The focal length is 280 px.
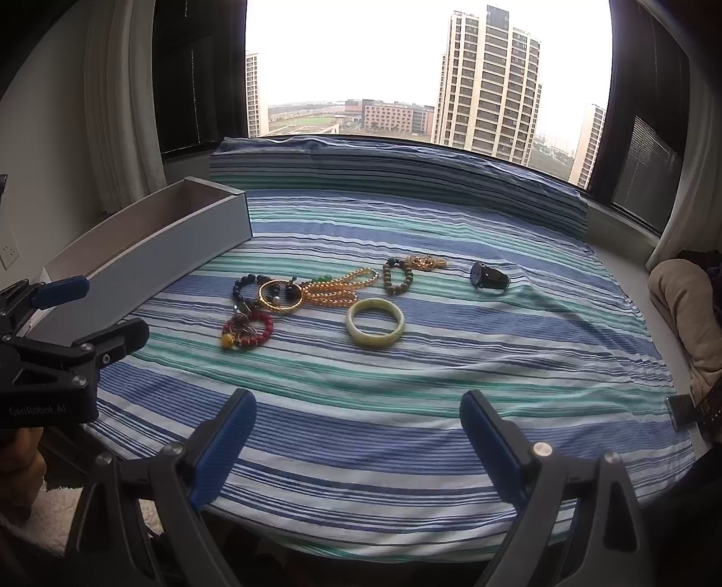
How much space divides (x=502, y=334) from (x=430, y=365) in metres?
0.131

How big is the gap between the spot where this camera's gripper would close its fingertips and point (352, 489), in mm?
157

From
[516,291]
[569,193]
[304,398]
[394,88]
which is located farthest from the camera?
[394,88]

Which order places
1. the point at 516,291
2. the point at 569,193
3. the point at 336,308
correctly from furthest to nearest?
the point at 569,193, the point at 516,291, the point at 336,308

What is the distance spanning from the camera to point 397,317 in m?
0.374

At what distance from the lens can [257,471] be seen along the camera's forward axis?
22.4cm

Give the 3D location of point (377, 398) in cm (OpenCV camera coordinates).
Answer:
(2.2, 9.5, 29.2)

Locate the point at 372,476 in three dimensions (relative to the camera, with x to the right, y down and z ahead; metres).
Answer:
(0.014, 0.156, 0.229)

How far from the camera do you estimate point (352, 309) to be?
373 millimetres

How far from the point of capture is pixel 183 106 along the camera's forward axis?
68.7 centimetres

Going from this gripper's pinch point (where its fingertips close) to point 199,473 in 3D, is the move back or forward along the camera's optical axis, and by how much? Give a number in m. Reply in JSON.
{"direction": "back", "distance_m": 0.068}

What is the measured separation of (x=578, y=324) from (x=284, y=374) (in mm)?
487

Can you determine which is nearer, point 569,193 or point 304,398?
point 304,398

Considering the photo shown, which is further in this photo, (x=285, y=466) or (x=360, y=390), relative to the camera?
(x=360, y=390)

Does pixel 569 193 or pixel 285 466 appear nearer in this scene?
pixel 285 466

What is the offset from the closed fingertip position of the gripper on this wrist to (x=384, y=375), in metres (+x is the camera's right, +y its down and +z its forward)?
(0.030, 0.037, 0.180)

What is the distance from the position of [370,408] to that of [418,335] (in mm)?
124

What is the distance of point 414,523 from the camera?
194mm

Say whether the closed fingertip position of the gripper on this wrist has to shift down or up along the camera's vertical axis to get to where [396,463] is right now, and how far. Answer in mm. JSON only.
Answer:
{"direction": "down", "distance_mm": 111}

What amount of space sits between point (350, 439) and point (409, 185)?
0.666m

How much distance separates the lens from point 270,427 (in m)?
0.260

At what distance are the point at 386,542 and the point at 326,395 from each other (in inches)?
6.64

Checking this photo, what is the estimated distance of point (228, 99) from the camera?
0.672 meters

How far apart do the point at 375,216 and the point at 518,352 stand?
1.394 ft

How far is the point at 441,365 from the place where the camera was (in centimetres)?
32.4

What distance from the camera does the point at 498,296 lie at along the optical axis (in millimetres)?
423

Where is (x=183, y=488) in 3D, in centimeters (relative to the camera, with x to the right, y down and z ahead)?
(-4.8, 4.9, 5.4)
